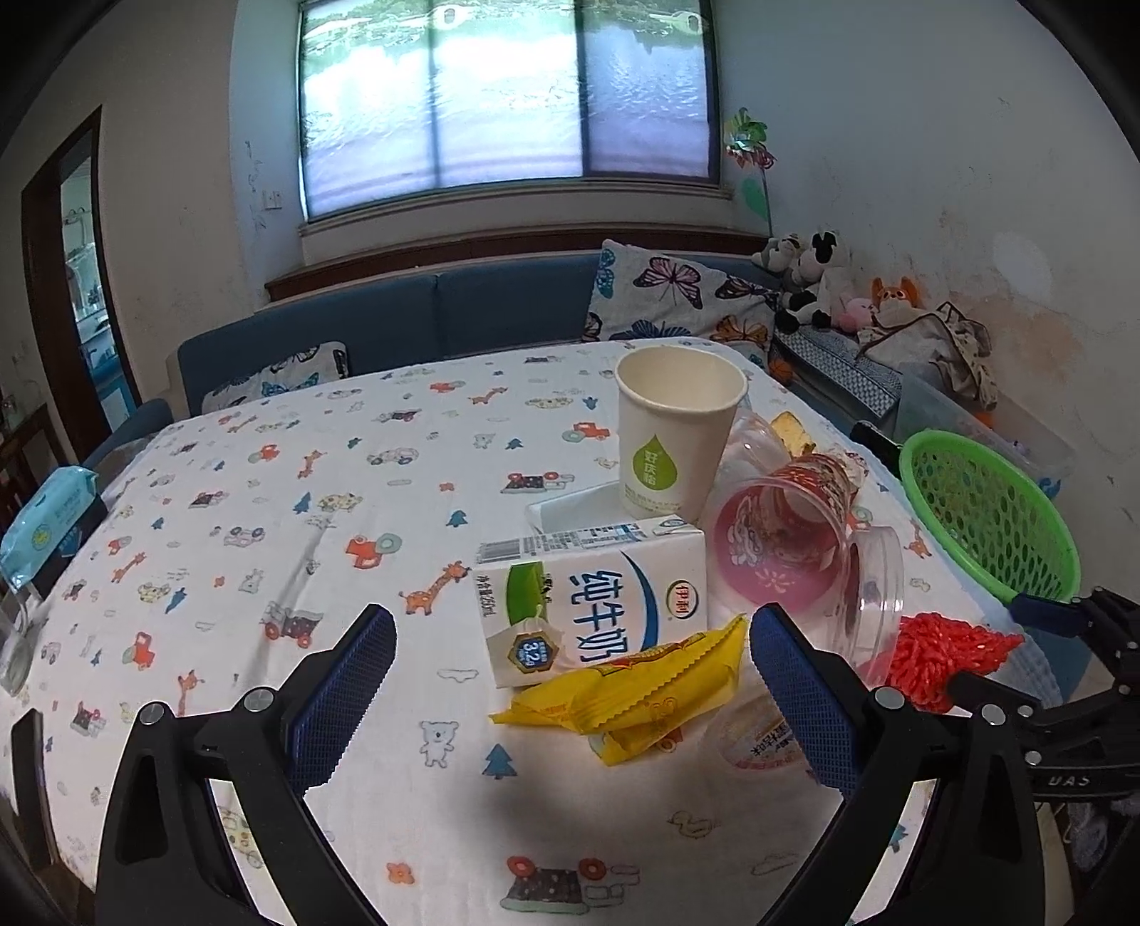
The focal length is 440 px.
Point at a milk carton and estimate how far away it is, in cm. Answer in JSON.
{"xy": [571, 599], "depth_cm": 18.8}
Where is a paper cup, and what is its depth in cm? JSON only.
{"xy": [670, 441], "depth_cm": 19.5}
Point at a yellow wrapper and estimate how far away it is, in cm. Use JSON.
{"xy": [635, 699], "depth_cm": 13.2}
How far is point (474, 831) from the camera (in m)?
0.14
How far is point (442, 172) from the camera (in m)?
1.58
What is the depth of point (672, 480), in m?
0.21
